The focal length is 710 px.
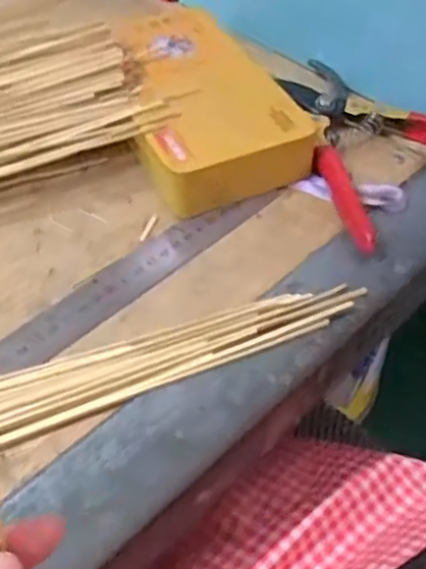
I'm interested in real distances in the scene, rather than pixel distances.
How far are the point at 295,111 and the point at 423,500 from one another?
0.265 meters

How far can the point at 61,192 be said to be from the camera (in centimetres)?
47.8

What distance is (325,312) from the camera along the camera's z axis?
0.396 m

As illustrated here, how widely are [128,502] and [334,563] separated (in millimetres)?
143

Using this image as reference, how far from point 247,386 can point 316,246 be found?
0.111m

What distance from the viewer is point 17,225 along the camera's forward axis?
1.499 feet

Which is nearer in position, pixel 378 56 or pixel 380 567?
pixel 380 567

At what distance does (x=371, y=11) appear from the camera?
48.3cm

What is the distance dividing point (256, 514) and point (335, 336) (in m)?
0.125

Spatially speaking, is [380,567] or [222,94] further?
[222,94]

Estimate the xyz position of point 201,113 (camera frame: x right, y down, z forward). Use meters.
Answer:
(-0.006, -0.111, 0.463)

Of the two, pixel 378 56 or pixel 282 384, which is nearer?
pixel 282 384

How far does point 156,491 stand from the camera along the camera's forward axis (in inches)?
13.31

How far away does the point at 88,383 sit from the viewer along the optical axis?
376 mm

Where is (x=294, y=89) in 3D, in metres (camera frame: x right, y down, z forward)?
(0.062, -0.145, 0.523)

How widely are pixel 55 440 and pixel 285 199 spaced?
8.21 inches

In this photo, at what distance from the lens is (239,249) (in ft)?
1.441

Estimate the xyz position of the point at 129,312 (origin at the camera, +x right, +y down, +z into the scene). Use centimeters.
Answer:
(-4.7, 1.6, 41.6)

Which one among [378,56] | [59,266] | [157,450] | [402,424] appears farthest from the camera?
[402,424]

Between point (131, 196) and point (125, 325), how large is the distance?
4.18 inches

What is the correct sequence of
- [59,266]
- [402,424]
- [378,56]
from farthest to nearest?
[402,424], [378,56], [59,266]

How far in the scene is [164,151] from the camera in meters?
0.443

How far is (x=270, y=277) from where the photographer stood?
42.3cm
